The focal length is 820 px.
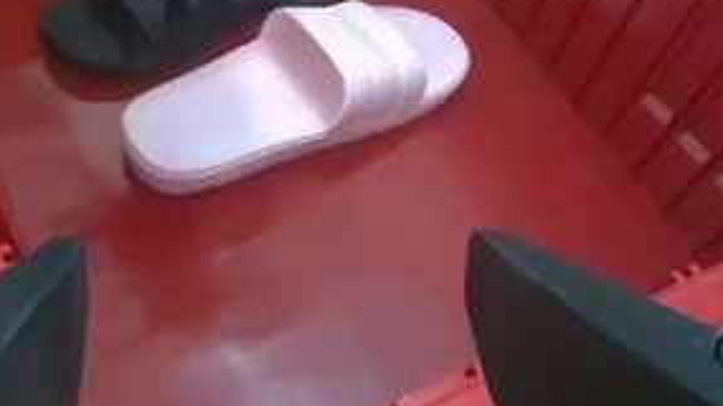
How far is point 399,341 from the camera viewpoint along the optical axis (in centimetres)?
51.2

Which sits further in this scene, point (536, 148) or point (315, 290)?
point (536, 148)

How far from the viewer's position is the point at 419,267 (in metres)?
0.54

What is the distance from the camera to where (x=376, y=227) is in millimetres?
550

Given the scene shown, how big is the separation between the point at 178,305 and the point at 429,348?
0.493ft

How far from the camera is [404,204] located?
561 millimetres

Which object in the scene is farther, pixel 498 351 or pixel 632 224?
pixel 632 224

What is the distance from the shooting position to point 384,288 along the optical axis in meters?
0.53

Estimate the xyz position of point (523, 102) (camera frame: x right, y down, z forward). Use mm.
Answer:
(113, -73, 618)

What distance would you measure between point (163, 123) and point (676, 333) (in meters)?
0.47

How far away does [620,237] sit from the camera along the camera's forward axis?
573 millimetres

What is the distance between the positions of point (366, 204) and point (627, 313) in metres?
0.47

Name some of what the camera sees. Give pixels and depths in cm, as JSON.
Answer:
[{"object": "light pink slide", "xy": [305, 92], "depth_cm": 55.3}]

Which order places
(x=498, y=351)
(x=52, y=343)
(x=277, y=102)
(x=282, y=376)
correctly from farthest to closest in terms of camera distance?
(x=277, y=102)
(x=282, y=376)
(x=498, y=351)
(x=52, y=343)

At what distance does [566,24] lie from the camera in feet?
1.95

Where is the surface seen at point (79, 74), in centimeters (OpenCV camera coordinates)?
(-20.1, -9.1, 56.4)

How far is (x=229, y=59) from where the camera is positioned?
1.850ft

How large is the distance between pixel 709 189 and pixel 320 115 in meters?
0.24
